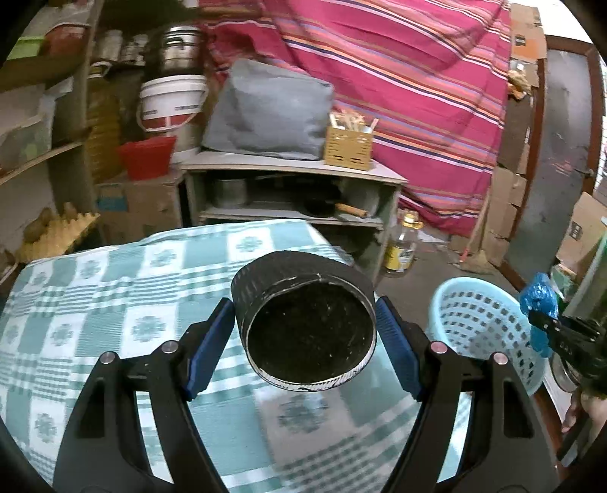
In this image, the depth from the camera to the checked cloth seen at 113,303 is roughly 24.8 cm.
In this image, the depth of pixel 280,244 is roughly 42.4 cm.
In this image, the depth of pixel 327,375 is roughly 9.3 cm.
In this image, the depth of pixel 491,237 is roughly 129.7 cm.
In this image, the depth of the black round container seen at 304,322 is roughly 9.5 cm.
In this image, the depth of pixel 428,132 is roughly 99.4 cm.
